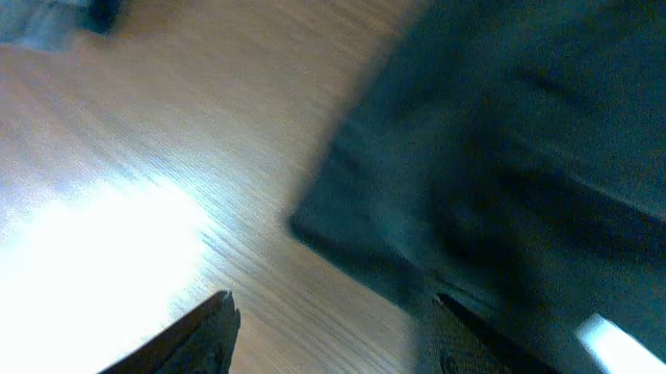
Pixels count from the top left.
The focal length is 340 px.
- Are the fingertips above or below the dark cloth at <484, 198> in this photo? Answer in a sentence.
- The fingertips appear below the dark cloth at <484, 198> in the photo.
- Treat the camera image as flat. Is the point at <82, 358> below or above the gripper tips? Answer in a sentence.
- In the camera image, the point at <82, 358> is below the gripper tips.
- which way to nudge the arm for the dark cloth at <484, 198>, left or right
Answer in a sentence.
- The lateral correction needed for the dark cloth at <484, 198> is to the right.
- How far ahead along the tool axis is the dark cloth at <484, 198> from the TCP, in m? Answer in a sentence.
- The fingertips would draw even with the dark cloth at <484, 198> after a forward move of 0.083 m.
